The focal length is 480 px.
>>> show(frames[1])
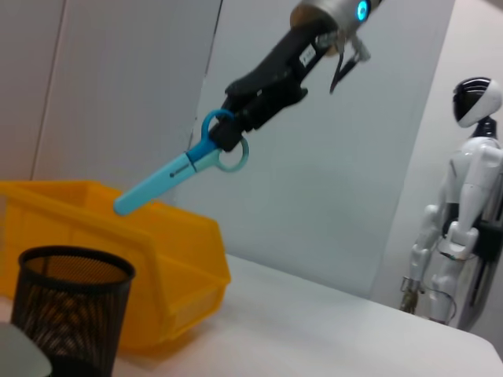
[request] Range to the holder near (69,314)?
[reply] The holder near (69,314) has a depth from the camera of 325 millimetres.
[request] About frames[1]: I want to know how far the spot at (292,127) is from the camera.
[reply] The spot at (292,127) is at a depth of 864 millimetres.
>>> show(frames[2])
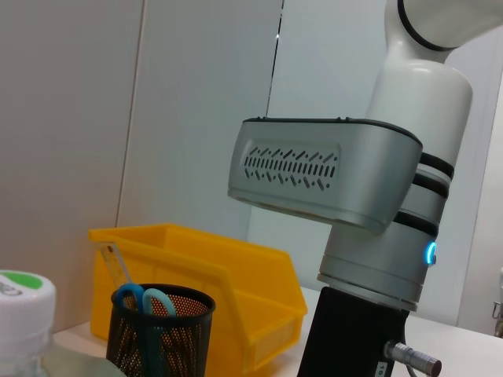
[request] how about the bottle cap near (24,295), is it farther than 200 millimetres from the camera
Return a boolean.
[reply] False
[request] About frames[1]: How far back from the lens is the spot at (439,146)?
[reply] The spot at (439,146) has a depth from the camera of 2480 millimetres.
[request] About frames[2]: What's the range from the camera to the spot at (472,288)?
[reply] Along the camera's viewing axis, the spot at (472,288) is 2364 millimetres out.
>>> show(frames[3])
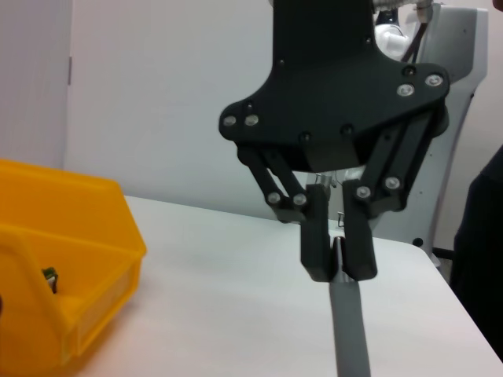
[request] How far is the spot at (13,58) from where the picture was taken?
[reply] The camera is separated from the spot at (13,58) by 609 millimetres.
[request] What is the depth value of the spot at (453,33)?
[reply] In camera coordinates, the spot at (453,33) has a depth of 1883 millimetres.
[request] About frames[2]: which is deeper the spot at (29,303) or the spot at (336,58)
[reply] Of the spot at (29,303) and the spot at (336,58), the one sitting further away is the spot at (336,58).
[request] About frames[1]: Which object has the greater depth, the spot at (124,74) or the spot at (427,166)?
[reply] Measured from the camera, the farther of the spot at (124,74) and the spot at (427,166) is the spot at (427,166).
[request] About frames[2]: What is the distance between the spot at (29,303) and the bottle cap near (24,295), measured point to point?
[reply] Between the spot at (29,303) and the bottle cap near (24,295), the distance is 3 millimetres.
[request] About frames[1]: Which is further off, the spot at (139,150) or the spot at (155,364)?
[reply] Between the spot at (139,150) and the spot at (155,364), the greater distance from the camera belongs to the spot at (139,150).
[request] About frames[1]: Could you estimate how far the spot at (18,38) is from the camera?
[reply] From where the picture was taken, the spot at (18,38) is about 484 millimetres away.
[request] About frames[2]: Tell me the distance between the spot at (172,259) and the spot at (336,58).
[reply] As the crow flies, the spot at (172,259) to the spot at (336,58) is 573 millimetres.
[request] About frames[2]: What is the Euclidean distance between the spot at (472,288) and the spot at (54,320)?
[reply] The distance separating the spot at (472,288) and the spot at (54,320) is roughly 2276 millimetres.
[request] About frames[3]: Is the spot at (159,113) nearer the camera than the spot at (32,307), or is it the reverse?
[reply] The nearer to the camera, of the spot at (159,113) and the spot at (32,307), is the spot at (32,307).
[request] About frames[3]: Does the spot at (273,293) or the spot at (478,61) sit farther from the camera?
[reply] Seen from the camera, of the spot at (273,293) and the spot at (478,61) the further one is the spot at (478,61).
